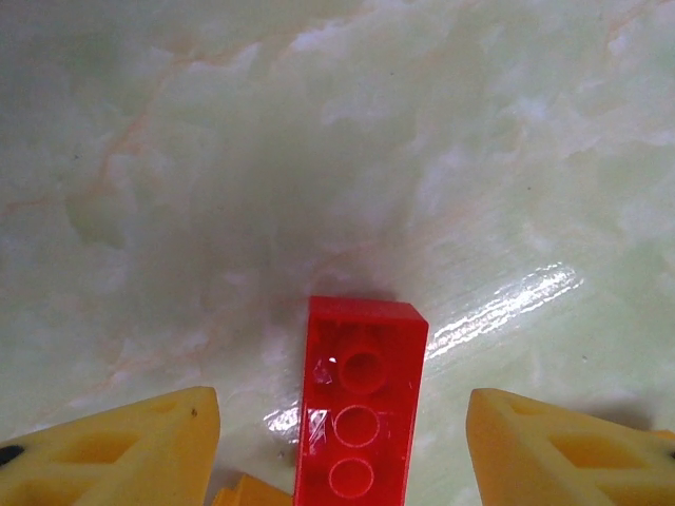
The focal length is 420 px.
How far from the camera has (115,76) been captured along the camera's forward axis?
11.6 centimetres

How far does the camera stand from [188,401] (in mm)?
81

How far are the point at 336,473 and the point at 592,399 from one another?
0.304 feet

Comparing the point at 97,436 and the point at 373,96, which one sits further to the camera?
the point at 373,96

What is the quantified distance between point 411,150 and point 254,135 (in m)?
0.05

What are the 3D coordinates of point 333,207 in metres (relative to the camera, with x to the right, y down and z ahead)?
(-0.001, -0.014, 0.126)

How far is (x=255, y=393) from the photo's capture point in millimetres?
134

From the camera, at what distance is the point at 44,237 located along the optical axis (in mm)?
121

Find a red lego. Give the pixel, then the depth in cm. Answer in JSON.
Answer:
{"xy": [364, 412], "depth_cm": 11.6}

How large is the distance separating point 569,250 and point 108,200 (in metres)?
0.14

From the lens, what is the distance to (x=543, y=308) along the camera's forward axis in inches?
5.36

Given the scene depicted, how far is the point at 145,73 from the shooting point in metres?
0.12

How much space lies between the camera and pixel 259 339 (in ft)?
0.43

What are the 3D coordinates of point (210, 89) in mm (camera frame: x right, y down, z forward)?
(-36, -47, 118)

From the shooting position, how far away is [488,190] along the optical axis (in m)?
0.13

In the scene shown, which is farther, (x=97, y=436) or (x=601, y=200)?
(x=601, y=200)

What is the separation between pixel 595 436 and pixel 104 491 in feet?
0.25
